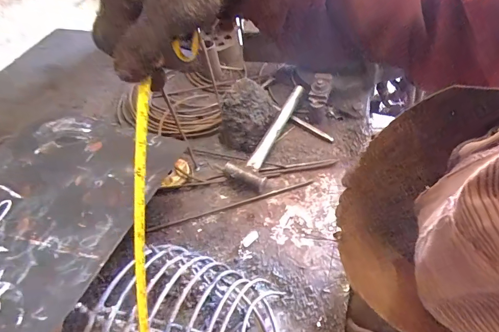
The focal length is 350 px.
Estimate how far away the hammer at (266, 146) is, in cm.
65.9
